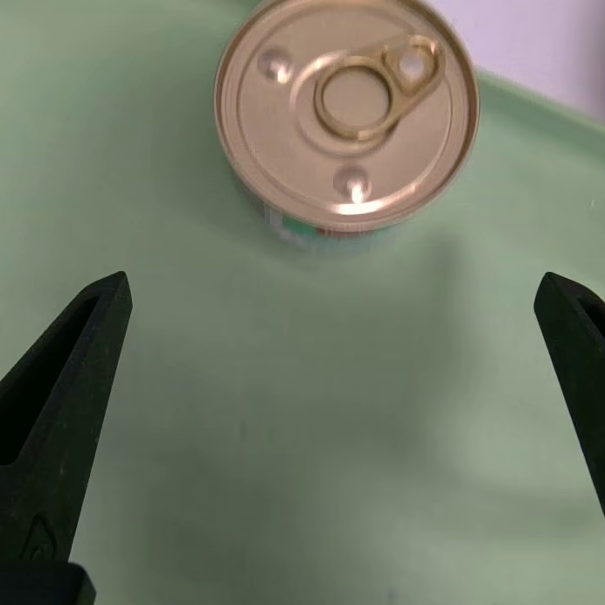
The gold pull-tab lid less wide than 5 cm? -> Yes.
Can you tell how far the can is from the camera? -> About 14.5 cm from the camera.
camera to the gold pull-tab lid distance pls -> Depth: 14.5 cm.
